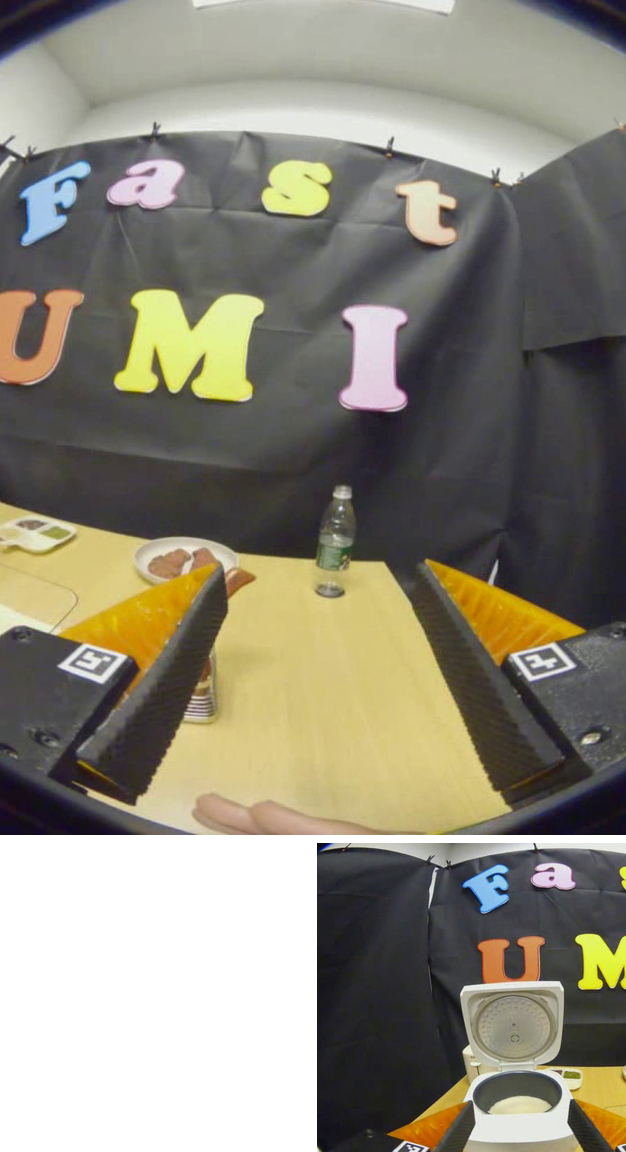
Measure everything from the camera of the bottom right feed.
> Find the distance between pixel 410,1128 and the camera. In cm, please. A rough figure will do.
9 cm.
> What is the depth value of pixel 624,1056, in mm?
629 mm.
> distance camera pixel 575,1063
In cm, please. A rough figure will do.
74 cm.
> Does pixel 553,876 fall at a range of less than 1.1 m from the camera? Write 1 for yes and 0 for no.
1
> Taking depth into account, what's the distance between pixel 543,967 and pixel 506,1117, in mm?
720 mm.
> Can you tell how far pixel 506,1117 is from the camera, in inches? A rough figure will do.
9 in.
